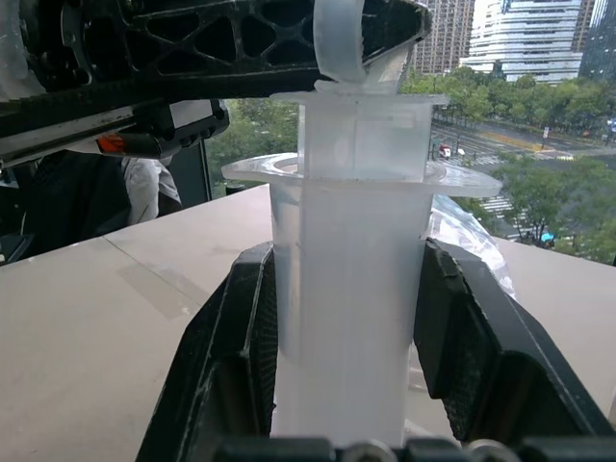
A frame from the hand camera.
Prompt: distance camera pixel column 388, row 25
Answer in millimetres. A rough figure will do. Just the number.
Response: 68

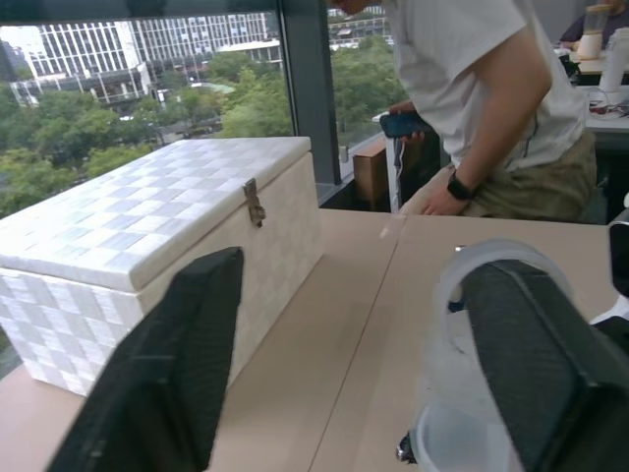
Prompt: distance camera pixel column 392, row 16
Answer in millimetres. A rough figure will do. Just the number.
Response: 763

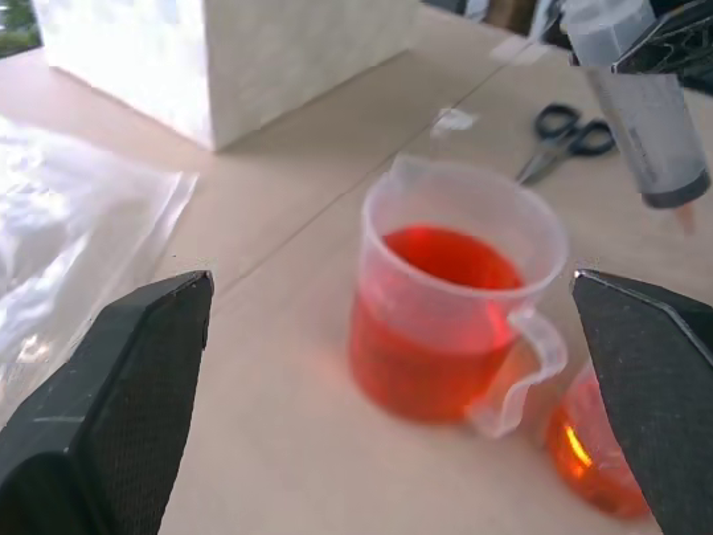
Prompt: distance camera pixel column 621, row 379
Answer in millimetres. A rough figure will do. Just the number.
Response: 86

